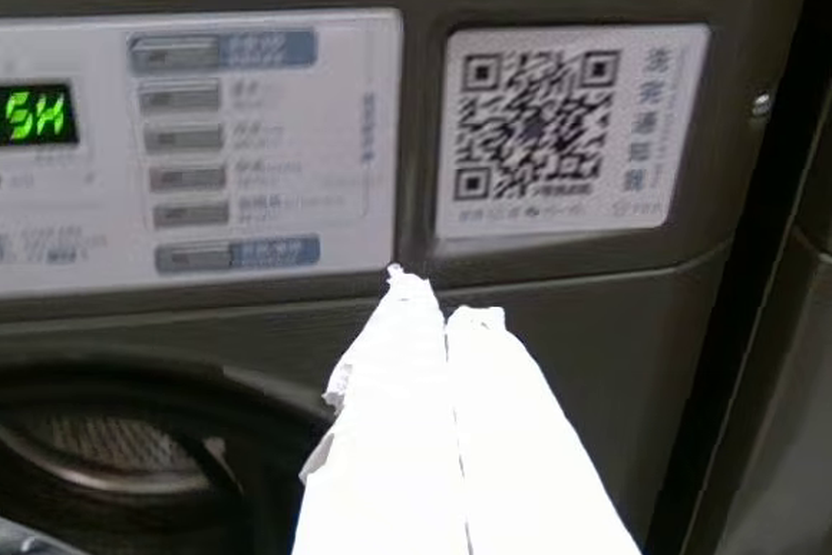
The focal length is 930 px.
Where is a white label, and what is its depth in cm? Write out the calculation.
Pixel: (568, 96)
Opposite edges: (442, 133), (687, 129)
Apparent size = √((687 - 442)² + (133 - 129)²) = 245 px
True size ≈ 9.7 cm
Distance = focal length × true size / apparent size = 930 × 9.7 / 245 = 36.8 cm
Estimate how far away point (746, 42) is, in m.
0.346
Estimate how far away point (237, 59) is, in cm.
30.8
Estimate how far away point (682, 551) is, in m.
0.563
